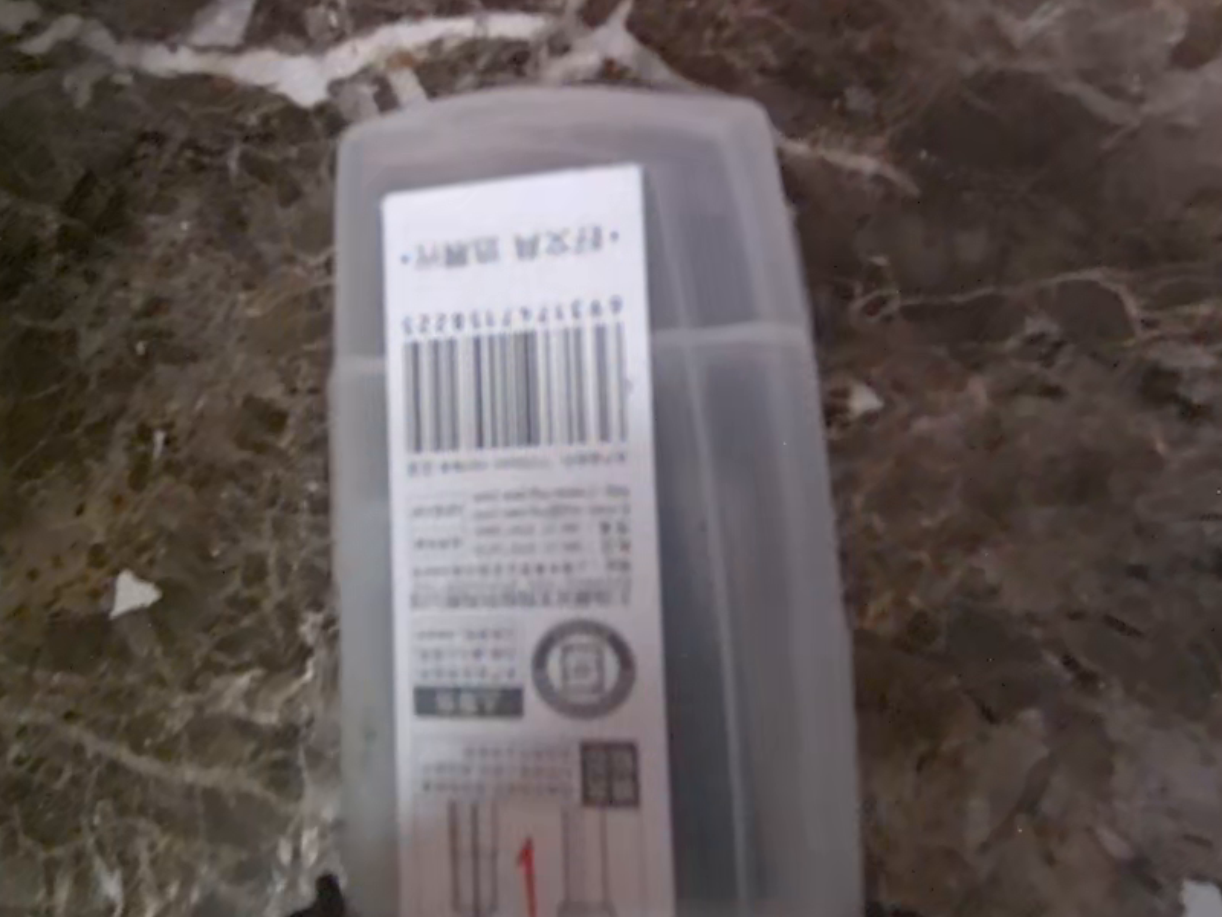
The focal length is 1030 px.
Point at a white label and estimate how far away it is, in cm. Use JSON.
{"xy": [532, 688], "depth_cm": 8.5}
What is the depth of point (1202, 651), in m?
0.121
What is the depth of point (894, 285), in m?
0.132
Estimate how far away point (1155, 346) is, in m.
0.124
